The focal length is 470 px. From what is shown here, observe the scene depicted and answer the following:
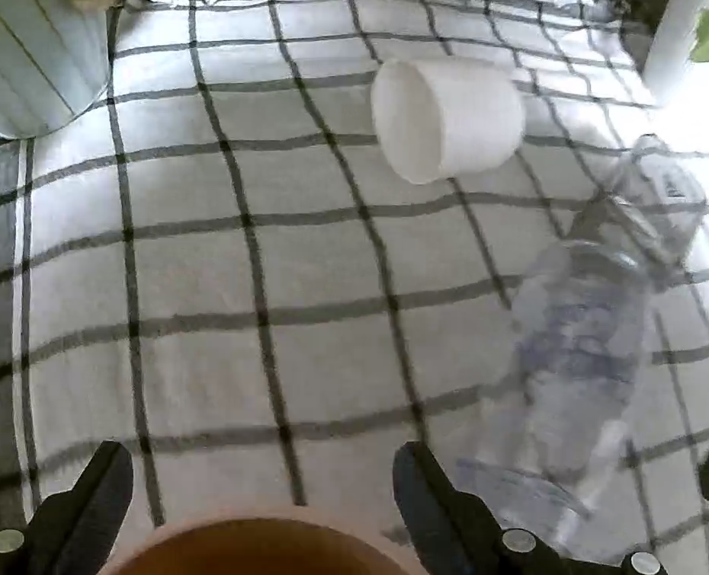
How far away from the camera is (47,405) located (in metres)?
0.17

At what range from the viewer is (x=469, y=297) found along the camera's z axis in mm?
235

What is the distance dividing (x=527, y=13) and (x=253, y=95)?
287mm

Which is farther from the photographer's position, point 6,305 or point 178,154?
point 178,154

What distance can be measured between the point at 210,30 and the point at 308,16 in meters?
0.07

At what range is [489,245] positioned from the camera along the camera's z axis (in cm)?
25.0

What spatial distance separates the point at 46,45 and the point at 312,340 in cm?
21.0

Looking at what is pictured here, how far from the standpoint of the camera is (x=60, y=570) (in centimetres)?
5.7

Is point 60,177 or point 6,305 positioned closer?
point 6,305

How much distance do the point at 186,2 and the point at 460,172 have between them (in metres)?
0.25

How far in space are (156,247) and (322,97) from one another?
0.14 metres

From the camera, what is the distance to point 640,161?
0.24 m

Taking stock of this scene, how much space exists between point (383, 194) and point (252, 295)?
91mm

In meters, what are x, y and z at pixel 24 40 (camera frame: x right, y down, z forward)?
(-0.156, -0.132, 0.169)

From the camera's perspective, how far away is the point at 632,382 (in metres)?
0.16

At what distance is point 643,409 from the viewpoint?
229 mm

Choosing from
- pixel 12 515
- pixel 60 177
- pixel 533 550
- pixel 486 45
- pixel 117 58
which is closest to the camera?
pixel 533 550

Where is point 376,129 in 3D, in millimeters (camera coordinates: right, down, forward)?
(15, -92, 264)

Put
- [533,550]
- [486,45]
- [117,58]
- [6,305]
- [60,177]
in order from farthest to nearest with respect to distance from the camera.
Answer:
[486,45] > [117,58] > [60,177] > [6,305] > [533,550]

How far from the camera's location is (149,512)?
6.58 inches

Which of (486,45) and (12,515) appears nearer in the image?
(12,515)

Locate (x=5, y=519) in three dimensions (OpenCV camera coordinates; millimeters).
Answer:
(-154, 105, 149)

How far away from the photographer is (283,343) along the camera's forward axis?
20.8 cm
